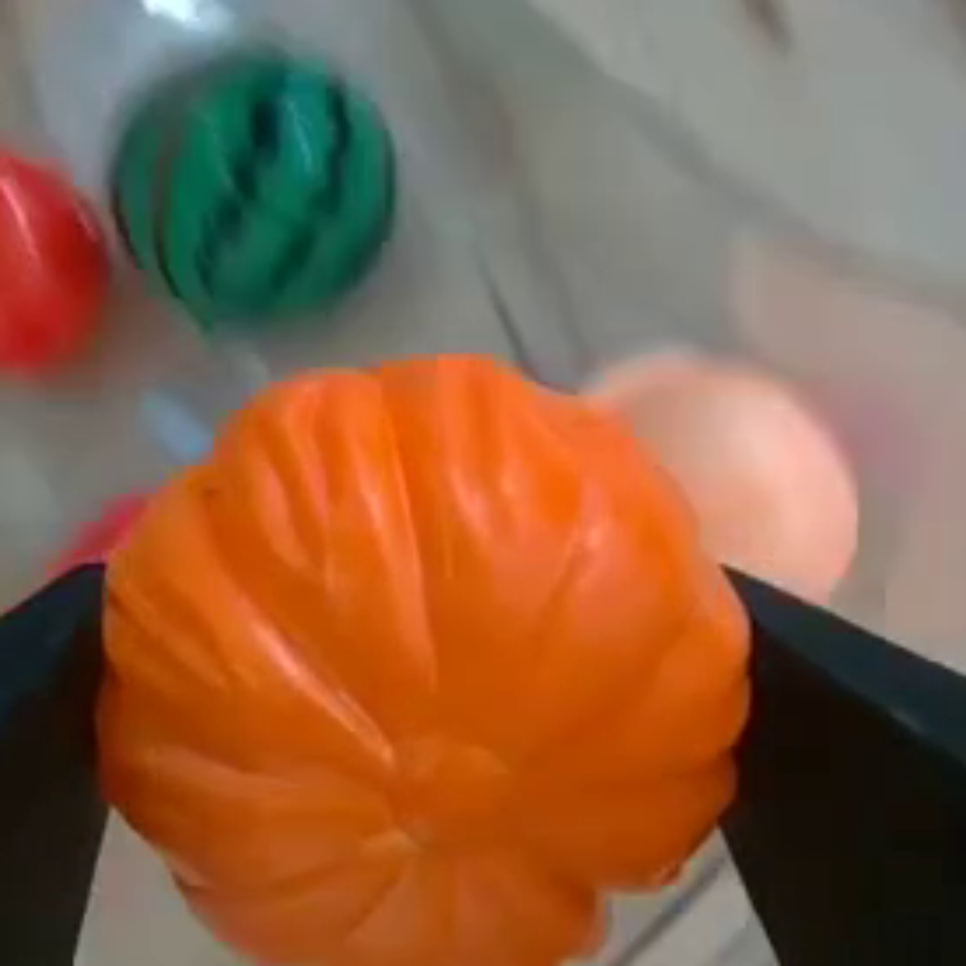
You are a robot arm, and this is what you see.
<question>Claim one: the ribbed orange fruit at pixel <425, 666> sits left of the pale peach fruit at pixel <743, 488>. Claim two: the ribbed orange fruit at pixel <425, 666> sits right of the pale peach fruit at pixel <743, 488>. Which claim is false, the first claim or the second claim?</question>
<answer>the second claim</answer>
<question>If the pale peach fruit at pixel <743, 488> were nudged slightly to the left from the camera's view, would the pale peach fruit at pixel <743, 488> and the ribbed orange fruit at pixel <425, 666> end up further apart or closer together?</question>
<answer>closer together</answer>
